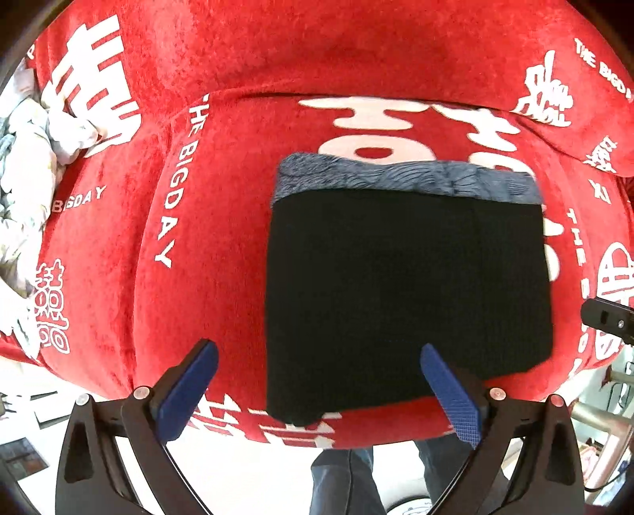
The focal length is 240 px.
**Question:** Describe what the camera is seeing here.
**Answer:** Two gripper fingers with blue pads are in front of a red cloth with white lettering, with a dark folded fabric item on it, a bunched pale patterned cloth at the left and someone's legs at the bottom.

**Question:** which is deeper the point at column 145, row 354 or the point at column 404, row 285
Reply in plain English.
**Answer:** Ranking the point at column 145, row 354 and the point at column 404, row 285 by depth, the farther comes out as the point at column 145, row 354.

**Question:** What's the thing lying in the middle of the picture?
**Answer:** It's a dark piece of fabric, apparently folded, with a grey textured band along its top edge.

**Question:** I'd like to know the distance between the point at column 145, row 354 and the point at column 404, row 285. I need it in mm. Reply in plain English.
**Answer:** Measured point to point, the point at column 145, row 354 and the point at column 404, row 285 are 307 mm apart.

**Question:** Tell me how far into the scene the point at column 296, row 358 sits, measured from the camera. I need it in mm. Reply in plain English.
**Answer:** As far as I can tell, the point at column 296, row 358 is 160 mm from the camera.

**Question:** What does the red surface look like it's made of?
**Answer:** Soft, plush fabric

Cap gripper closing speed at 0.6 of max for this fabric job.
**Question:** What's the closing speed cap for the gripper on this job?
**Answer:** The gripper closing speed is capped at 0.6 of max.

